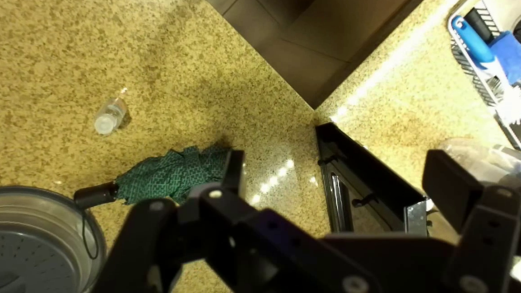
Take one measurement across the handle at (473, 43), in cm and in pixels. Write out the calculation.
Real span ≈ 11.6 cm
Endpoints: (453, 18), (488, 62)
Span in the image = √((488 - 453)² + (62 - 18)²) = 56 px
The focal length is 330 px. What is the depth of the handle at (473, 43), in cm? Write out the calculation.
Depth = focal length · real span / span in the image = 330 · 11.6 / 56 = 68.4 cm
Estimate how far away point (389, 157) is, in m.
0.720
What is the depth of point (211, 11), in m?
0.533
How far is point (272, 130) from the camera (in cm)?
63.0
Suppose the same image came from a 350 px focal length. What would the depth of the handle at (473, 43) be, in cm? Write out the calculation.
Depth = focal length · real span / span in the image = 350 · 11.6 / 56 = 72.5 cm
